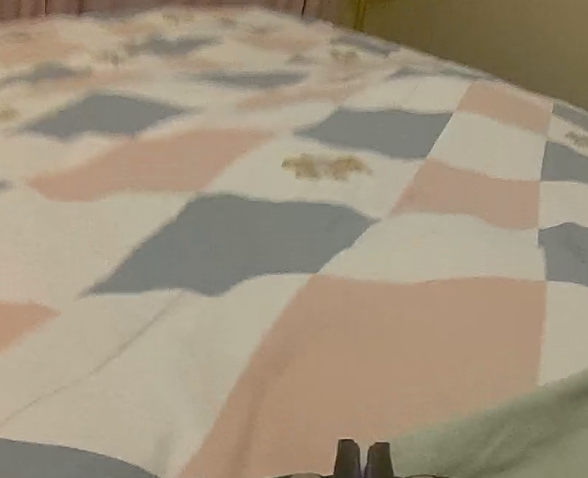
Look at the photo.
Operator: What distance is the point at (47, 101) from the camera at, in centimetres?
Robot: about 61.3 cm
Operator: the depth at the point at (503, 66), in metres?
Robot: about 2.068 m
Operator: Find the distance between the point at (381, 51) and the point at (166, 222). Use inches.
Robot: about 39.8 in
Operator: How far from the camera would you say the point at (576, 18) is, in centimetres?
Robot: about 176.6 cm
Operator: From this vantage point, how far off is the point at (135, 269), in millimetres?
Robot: about 315 mm
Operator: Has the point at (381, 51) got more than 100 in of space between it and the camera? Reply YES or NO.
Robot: NO
